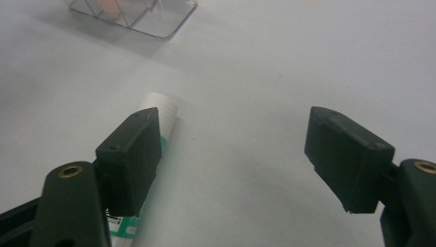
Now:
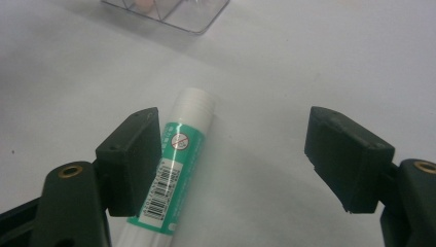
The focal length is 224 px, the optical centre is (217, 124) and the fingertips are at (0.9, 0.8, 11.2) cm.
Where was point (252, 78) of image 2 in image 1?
[217, 81]
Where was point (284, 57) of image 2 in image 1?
[250, 59]
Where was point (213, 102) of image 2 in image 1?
[175, 106]
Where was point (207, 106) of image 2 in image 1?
[168, 111]
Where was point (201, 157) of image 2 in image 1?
[163, 160]
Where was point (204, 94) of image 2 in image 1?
[166, 98]
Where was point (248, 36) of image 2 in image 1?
[214, 40]
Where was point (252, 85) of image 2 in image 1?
[217, 88]
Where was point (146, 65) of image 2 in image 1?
[113, 71]
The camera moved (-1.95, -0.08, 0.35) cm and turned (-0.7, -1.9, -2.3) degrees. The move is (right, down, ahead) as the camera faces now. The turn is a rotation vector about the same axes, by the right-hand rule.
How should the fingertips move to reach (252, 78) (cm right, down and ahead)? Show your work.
In image 1: (217, 81)
Lens distortion: small
Corrected for the turn = (217, 81) rotated by (0.7, 1.9, 2.3) degrees = (226, 78)
Parallax in x = 226 - 252 = -26 px
Pixels from centre = 226 - 217 = 9 px
Depth = (focal length * move right - pixels from centre * move ahead) / parallax = (224 * (-1.95) - 9 * 0.35) / (-26) = (-436.8 - 3.15) / (-26) = -439.95 / (-26) = 16.9 cm
Right of the camera = (x - centre x) * depth / focal length = (252 - 217) * 16.9 / 224 = 2.6 cm
Down from the camera = (y - centre y) * depth / focal length = (78 - 124) * 16.9 / 224 = -3.5 cm
From the fingertips = (right, down, depth) - fingertips = (2.6, -3.5, 16.9) - (0.9, 0.8, 11.2) = (1.7, -4.3, 5.7) cm
If I closed now, would that point be between the fingertips? no
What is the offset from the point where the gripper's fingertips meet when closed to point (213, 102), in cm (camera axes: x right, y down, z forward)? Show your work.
In image 1: (175, 106)
Lens distortion: small
Corrected for the turn = (175, 106) rotated by (0.7, 1.9, 2.3) degrees = (183, 102)
Parallax in x = 183 - 213 = -30 px
Pixels from centre = 183 - 217 = -34 px
Depth = (focal length * move right - pixels from centre * move ahead) / parallax = (224 * (-1.95) - (-34) * 0.35) / (-30) = (-436.8 - (-11.9)) / (-30) = -424.9 / (-30) = 14.2 cm
Right of the camera = (x - centre x) * depth / focal length = (213 - 217) * 14.2 / 224 = -0.3 cm
Down from the camera = (y - centre y) * depth / focal length = (102 - 124) * 14.2 / 224 = -1.4 cm
From the fingertips = (right, down, depth) - fingertips = (-0.3, -1.4, 14.2) - (0.9, 0.8, 11.2) = (-1.2, -2.2, 3.0) cm
If I closed now, would that point be between the fingertips? no
